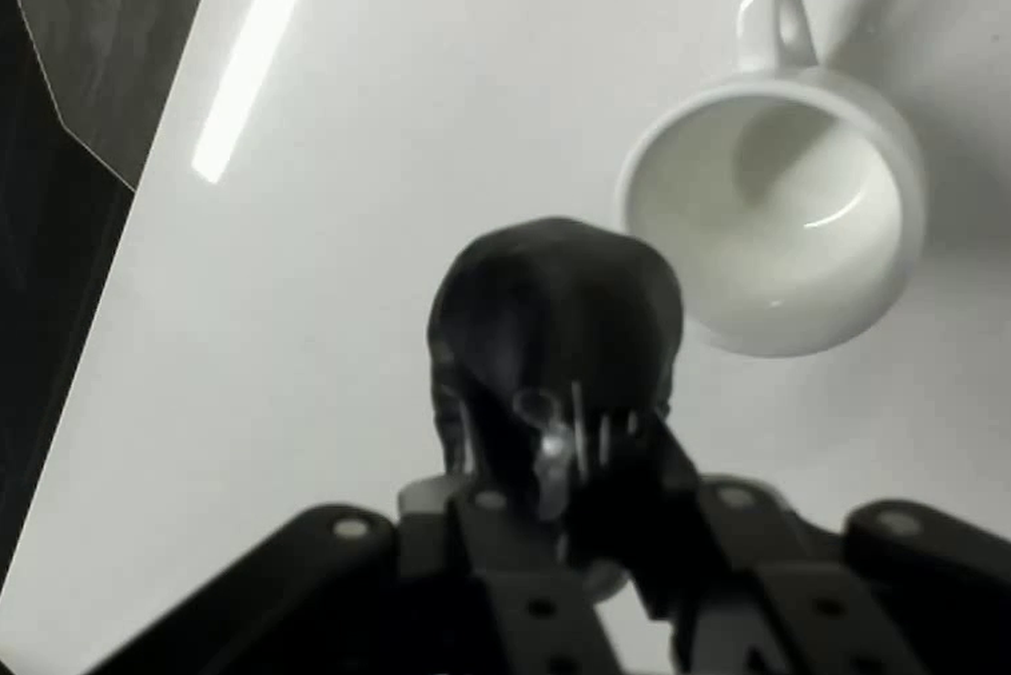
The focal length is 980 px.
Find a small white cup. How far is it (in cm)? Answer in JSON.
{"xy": [773, 217], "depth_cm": 24.2}
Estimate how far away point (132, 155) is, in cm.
158.5
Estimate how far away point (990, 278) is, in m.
0.231
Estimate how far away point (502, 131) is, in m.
0.282
